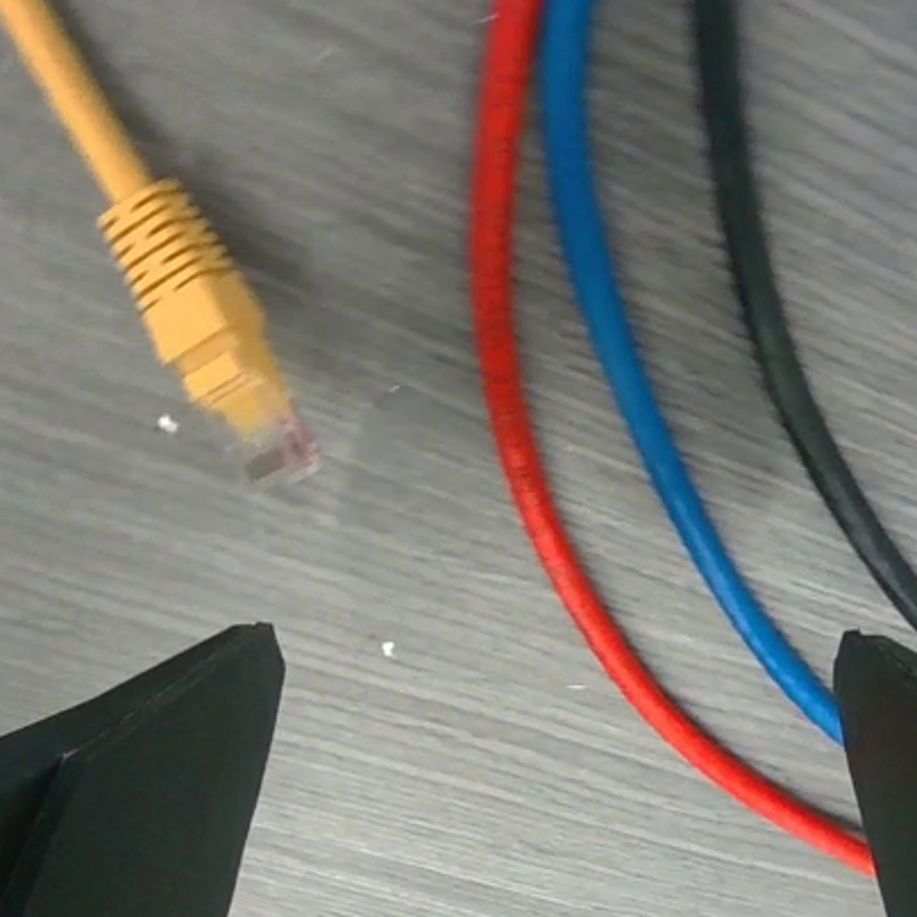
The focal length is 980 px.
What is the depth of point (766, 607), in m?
0.182
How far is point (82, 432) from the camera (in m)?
0.158
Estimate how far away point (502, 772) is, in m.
0.200
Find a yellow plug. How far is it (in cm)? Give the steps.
Pixel: (200, 309)
Edges: (111, 246), (193, 207)
Apparent size = sqrt((193 - 111)^2 + (246 - 207)^2) = 91 px
True size ≈ 1.2 cm
Distance from the camera = focal length * true size / apparent size = 980 * 1.2 / 91 = 12.9 cm
